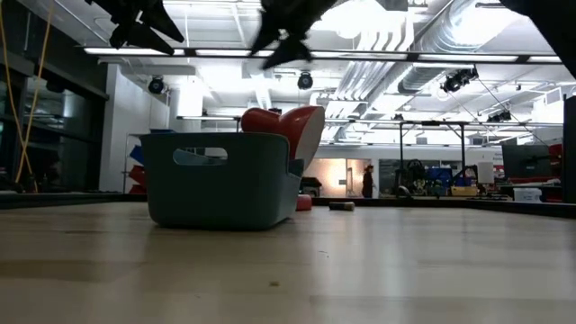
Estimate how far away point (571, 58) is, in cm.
40.6
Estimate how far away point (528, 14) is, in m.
0.44
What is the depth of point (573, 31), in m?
0.39
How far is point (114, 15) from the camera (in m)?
0.48
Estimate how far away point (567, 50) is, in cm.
40.5
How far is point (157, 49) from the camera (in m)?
0.54
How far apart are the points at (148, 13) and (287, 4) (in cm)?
22.9
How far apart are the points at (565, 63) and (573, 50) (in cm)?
2.7
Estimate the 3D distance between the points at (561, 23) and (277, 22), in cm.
39.9
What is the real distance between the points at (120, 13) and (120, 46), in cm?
8.3
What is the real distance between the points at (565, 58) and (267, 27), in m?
0.45
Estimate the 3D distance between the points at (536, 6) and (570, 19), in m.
0.04
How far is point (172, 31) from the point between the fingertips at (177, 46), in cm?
3.7
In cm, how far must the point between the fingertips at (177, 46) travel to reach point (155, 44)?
4.0
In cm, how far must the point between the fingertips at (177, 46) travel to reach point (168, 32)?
4.2
